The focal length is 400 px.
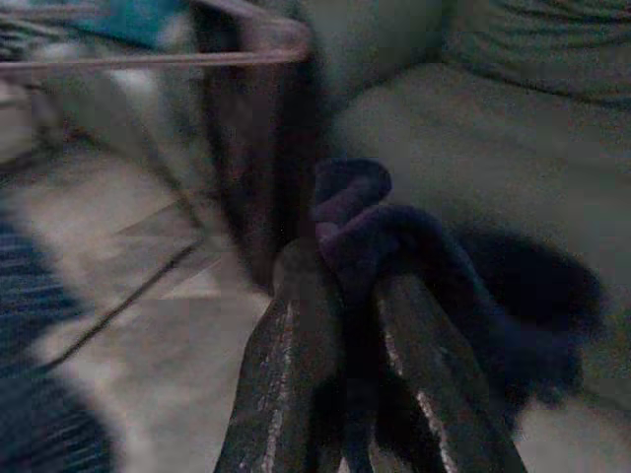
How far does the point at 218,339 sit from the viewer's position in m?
0.834

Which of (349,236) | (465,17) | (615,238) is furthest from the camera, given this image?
(465,17)

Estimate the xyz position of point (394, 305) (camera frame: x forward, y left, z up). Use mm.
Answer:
(68, -13, -12)

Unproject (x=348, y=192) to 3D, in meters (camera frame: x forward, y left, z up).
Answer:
(0.096, -0.007, 0.011)

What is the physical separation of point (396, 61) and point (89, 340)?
0.873 meters

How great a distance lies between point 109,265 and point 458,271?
1.035 m

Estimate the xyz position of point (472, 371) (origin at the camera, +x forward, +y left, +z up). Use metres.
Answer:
(0.061, -0.023, -0.020)

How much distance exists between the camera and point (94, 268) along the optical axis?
0.958 metres

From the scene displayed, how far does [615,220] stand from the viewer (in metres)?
0.483

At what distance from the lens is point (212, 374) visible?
2.583 feet

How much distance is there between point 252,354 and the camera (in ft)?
0.211

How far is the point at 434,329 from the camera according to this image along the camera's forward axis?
6.4 cm

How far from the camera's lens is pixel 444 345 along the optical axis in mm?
62

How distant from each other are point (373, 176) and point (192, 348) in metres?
0.813

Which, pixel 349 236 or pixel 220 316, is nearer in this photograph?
pixel 349 236

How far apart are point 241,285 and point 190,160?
0.307 meters

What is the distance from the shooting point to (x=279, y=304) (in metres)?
0.069

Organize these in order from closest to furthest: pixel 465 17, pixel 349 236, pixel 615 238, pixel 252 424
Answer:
pixel 252 424 < pixel 349 236 < pixel 615 238 < pixel 465 17

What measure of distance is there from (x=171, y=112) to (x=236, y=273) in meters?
0.381

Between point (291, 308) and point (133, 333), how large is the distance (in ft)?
2.935

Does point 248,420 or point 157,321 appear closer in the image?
point 248,420

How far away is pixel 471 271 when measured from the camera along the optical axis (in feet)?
0.273

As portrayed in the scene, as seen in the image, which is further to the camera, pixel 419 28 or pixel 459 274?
pixel 419 28
